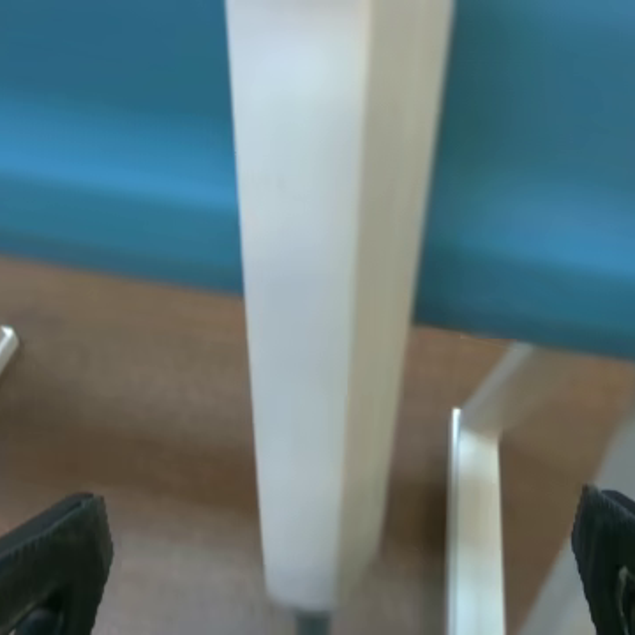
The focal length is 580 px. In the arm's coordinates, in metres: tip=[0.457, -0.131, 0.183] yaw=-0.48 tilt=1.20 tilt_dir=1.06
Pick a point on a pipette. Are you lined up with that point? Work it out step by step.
Pipette: at (332, 302)
Spot straight below the gripper: (338, 560)
Gap right in the picture ≈ -0.006 m
Gap up in the picture ≈ 0.020 m
Picture right, in the arm's axes = (cos(yaw), sin(yaw)) = (cos(-0.48), sin(-0.48)) = (0.887, -0.462)
Picture up, in the arm's axes = (-sin(yaw), cos(yaw)) = (0.462, 0.887)
Move = gap right × picture right + gap up × picture up = -0.006 × (0.887, -0.462) + 0.020 × (0.462, 0.887) = (0.004, 0.021) m
Goal = tip + move = (0.457, -0.131) + (0.004, 0.021) = (0.461, -0.110) m
Distance to move = √(0.004² + 0.021²) = 0.021 m
Lined up (within 0.02 m)? 0.021 ≥ 0.02, so no
